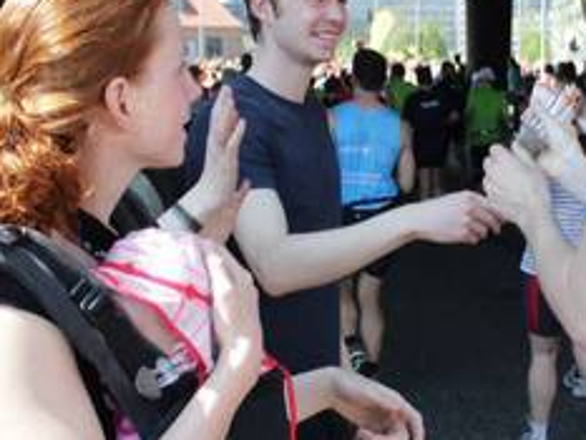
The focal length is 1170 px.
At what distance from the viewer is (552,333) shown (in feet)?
18.3

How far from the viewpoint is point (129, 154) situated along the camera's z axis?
1724mm

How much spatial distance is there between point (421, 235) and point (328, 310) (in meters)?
0.57

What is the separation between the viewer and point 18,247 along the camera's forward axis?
1472 mm

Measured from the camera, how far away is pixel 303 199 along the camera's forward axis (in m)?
2.92

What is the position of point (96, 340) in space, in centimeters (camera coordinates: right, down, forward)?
(-23, 14, 145)

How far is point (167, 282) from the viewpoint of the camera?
1.53m

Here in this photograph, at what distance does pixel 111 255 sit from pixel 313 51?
1.46m

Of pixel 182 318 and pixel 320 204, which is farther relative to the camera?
pixel 320 204

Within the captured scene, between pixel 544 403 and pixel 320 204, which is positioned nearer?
pixel 320 204

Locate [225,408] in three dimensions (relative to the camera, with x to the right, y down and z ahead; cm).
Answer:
(-8, 23, 147)

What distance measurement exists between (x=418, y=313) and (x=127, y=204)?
7436 millimetres

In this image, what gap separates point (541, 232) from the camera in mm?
2048

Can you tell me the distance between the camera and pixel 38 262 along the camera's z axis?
146cm

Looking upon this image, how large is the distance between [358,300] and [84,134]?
6.08 meters

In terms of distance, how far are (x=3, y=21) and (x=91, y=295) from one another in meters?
0.42

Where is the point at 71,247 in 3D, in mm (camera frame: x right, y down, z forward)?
(-288, 35, 1610)

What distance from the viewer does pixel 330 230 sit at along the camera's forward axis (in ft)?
9.53

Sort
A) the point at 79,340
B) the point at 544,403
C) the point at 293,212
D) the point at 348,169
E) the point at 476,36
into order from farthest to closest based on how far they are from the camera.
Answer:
1. the point at 476,36
2. the point at 348,169
3. the point at 544,403
4. the point at 293,212
5. the point at 79,340

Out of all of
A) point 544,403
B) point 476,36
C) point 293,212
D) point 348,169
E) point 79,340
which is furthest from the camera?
point 476,36

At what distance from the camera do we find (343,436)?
2889mm

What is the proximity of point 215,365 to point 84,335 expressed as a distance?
0.55ft
